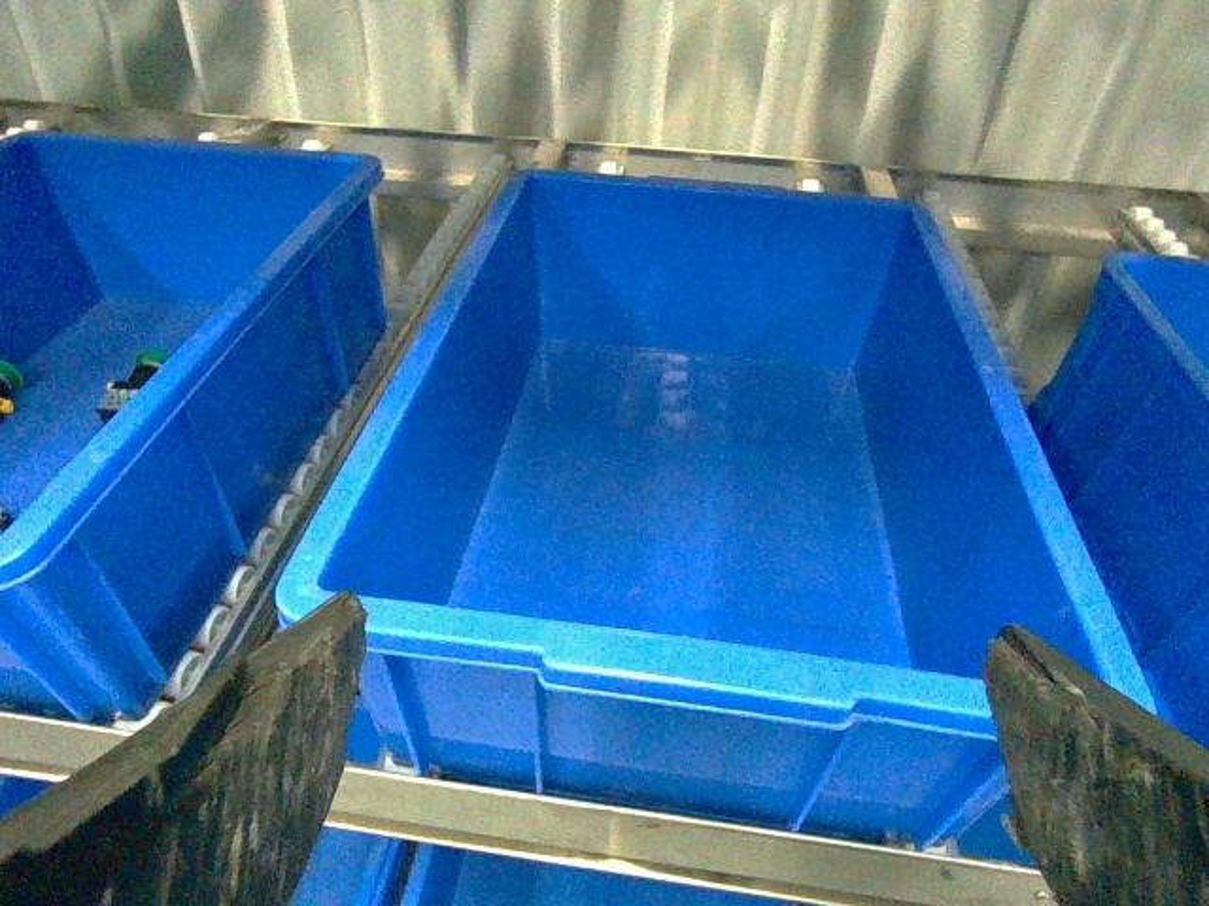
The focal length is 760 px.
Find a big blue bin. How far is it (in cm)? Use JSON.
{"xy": [690, 514], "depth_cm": 59.6}
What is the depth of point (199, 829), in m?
0.07
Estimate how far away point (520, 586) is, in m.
0.54
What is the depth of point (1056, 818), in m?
0.09
